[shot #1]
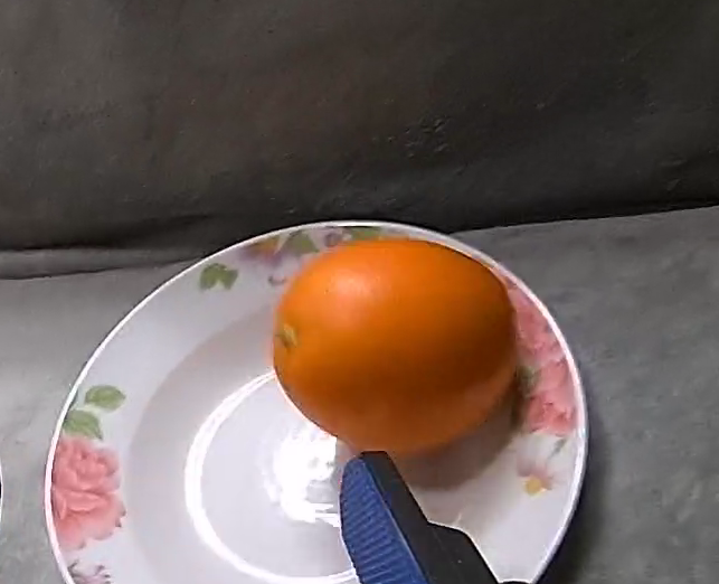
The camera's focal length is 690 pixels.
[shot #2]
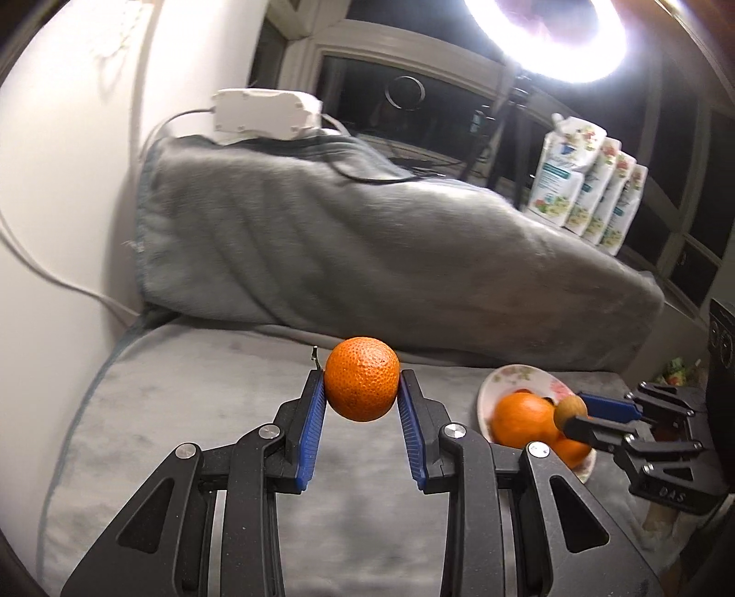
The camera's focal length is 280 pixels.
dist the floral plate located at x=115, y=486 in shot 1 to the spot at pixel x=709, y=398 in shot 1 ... 21.3 centimeters
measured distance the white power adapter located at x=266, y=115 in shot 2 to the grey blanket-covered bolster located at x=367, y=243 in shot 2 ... 16.8 centimeters
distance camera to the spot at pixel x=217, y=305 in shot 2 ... 28.5 centimeters
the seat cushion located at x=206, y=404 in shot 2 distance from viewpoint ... 22.5 centimeters
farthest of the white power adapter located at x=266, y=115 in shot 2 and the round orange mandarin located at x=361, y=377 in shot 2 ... the white power adapter
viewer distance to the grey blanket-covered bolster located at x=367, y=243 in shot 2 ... 25.0 centimeters
